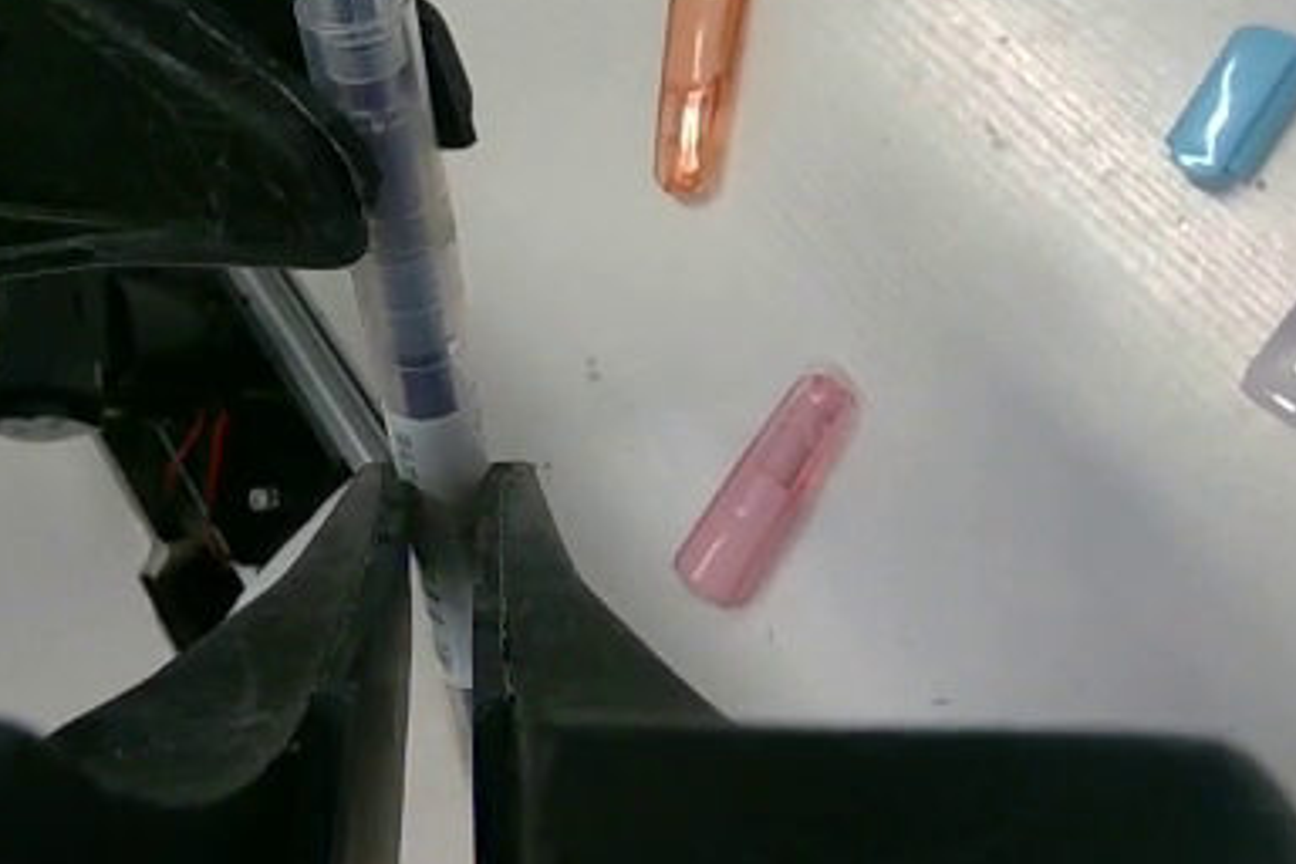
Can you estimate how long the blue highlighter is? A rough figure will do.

About 46 millimeters.

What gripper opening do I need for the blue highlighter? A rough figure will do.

Roughly 24 millimeters.

